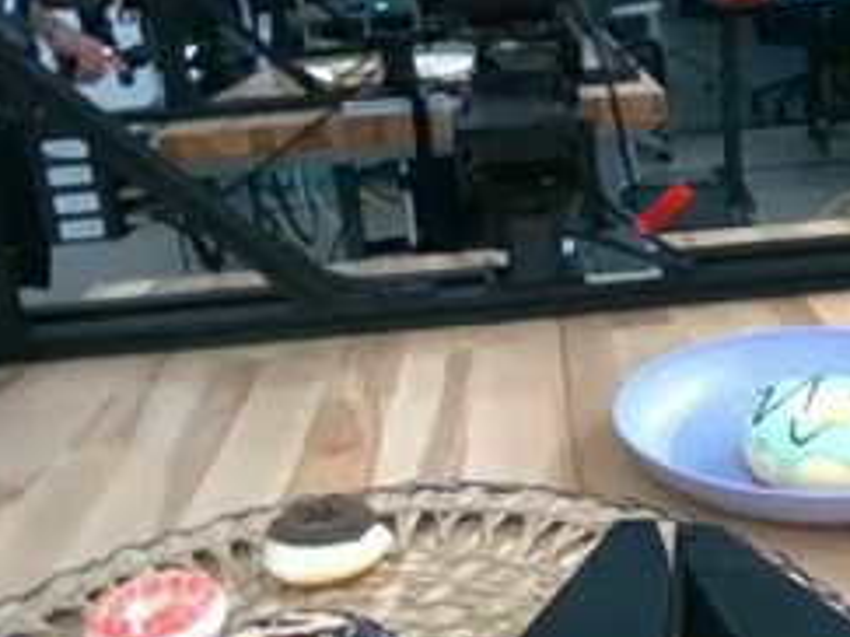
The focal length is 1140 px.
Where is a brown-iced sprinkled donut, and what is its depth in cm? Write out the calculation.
Location: (323, 537)
Opposite edges: (267, 542), (390, 542)
Apparent size = 390 - 267 = 123 px
Real size: about 4.8 cm
Depth = focal length * real size / apparent size = 1140 * 4.8 / 123 = 44.5 cm
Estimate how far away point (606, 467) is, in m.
0.541
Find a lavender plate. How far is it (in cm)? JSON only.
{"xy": [690, 393], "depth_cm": 58.5}
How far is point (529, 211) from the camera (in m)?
0.746
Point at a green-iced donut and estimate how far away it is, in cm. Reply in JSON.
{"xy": [837, 425], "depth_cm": 49.1}
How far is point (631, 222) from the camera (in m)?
0.813
